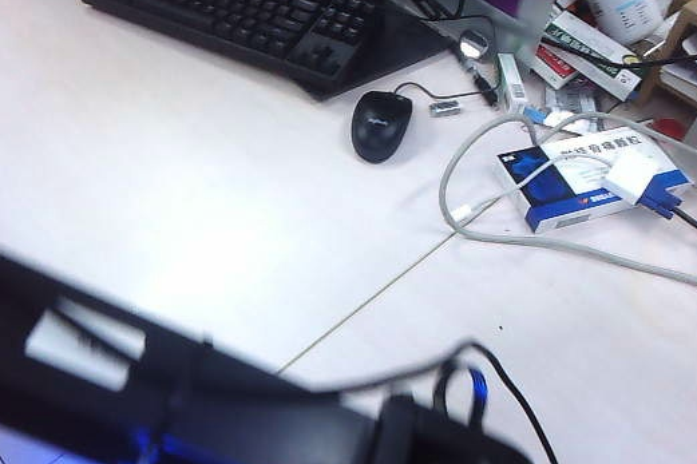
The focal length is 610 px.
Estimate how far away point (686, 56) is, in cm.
66.9
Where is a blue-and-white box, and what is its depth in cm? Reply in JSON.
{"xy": [566, 194], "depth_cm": 62.1}
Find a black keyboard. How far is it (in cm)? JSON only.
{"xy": [292, 27], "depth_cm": 71.8}
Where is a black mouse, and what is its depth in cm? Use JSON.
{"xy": [381, 114], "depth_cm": 65.3}
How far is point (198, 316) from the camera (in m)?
0.521
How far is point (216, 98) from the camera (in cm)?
69.8
